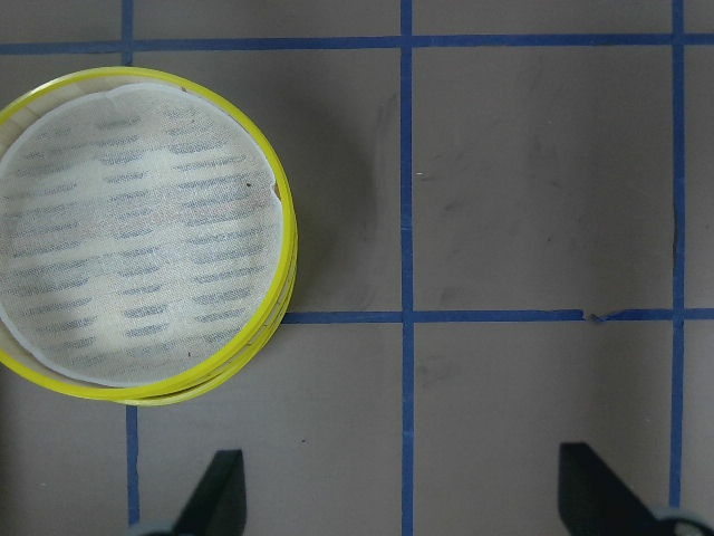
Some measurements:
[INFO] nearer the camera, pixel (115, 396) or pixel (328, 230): Pixel (115, 396)
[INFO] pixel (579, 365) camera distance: 18 inches
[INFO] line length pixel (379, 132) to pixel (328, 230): 4 inches
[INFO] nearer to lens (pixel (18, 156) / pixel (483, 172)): Pixel (18, 156)
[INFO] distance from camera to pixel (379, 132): 18 inches
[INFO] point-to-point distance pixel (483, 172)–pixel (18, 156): 14 inches
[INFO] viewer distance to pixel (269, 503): 18 inches
